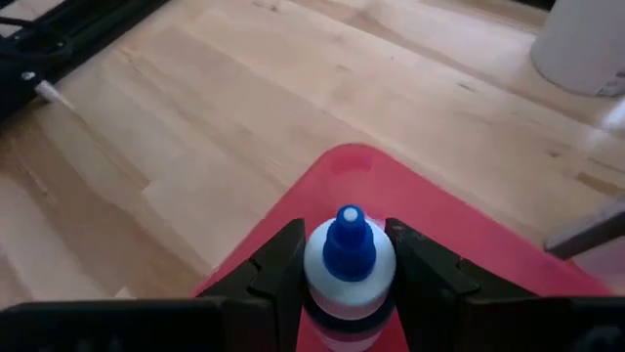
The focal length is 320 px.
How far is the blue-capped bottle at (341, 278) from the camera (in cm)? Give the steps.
Actual span ≈ 2.3 cm
Opposite edges: (307, 278), (393, 278)
Span in pixels = 393 - 307 = 86 px
Distance = focal length × actual span / span in pixels = 320 × 2.3 / 86 = 8.6 cm
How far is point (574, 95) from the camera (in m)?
0.220
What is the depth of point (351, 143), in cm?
22.5
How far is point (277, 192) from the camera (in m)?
0.214
